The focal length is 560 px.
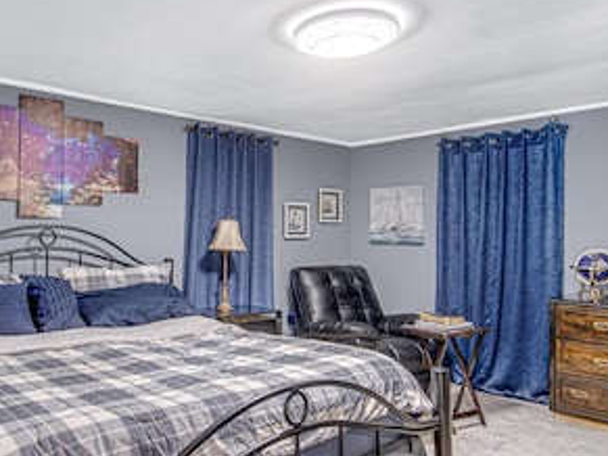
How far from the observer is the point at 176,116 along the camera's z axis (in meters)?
4.62

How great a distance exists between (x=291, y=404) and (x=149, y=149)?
2886mm

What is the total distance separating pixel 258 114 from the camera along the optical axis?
4730 millimetres

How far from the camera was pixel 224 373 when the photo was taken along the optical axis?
2.34m

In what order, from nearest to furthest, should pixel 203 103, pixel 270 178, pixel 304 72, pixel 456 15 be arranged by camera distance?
pixel 456 15 → pixel 304 72 → pixel 203 103 → pixel 270 178

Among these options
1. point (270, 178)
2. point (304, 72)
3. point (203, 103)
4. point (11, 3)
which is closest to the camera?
point (11, 3)

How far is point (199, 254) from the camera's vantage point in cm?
472

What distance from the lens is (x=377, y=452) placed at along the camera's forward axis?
8.31 ft

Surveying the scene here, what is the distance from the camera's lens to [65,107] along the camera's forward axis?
12.6 feet

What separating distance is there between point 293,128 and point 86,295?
2.75 meters

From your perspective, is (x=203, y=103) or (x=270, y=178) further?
(x=270, y=178)

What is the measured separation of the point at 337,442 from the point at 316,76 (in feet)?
7.56

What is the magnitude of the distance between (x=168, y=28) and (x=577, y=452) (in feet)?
11.5

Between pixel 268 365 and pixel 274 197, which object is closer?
pixel 268 365

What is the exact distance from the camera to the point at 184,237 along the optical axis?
4.65 m

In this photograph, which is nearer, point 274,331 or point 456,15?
point 456,15

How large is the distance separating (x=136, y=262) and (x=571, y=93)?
339 centimetres

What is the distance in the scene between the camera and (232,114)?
4713 millimetres

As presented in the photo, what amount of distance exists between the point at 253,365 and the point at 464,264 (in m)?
3.38

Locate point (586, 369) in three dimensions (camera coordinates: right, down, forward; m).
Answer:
(1.93, 1.00, 4.43)

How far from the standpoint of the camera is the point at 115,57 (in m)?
3.15

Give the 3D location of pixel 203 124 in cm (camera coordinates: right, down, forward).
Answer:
(-90, -90, 482)

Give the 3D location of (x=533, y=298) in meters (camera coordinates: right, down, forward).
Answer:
(1.80, 0.57, 5.03)
